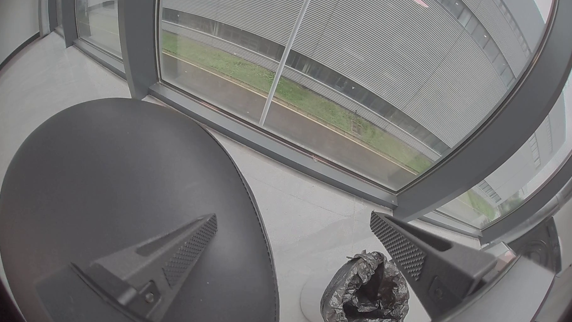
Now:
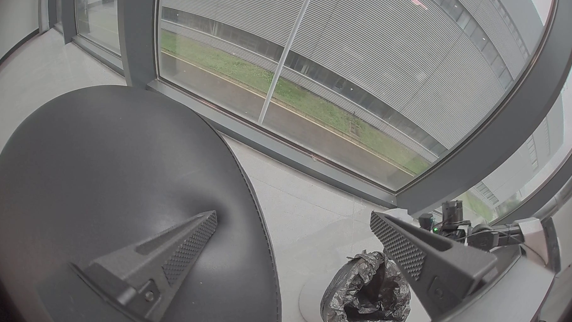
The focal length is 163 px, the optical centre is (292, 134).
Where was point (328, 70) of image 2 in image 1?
[328, 73]
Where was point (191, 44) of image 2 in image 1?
[192, 48]
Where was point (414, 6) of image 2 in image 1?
[415, 4]
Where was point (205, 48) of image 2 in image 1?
[206, 52]
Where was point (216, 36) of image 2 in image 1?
[217, 36]
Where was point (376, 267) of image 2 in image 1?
[375, 267]
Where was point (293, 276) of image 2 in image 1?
[294, 276]
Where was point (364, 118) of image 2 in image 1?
[364, 120]
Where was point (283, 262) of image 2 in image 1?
[285, 262]
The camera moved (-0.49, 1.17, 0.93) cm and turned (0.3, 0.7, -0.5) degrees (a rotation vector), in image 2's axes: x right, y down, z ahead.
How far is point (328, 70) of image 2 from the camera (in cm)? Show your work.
Same point in image 1: (328, 73)
Lens distortion: small
With the camera's turn undone = (328, 73) rotated by (-0.3, -0.7, 0.5) degrees = (326, 74)
Parallax in y = 74 − 70 = 4 px, too small to triangulate
Depth ≈ 48.2 cm
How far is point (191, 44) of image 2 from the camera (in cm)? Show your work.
Same point in image 1: (192, 48)
Lens distortion: too large to triangulate
Depth ≈ 50.8 cm
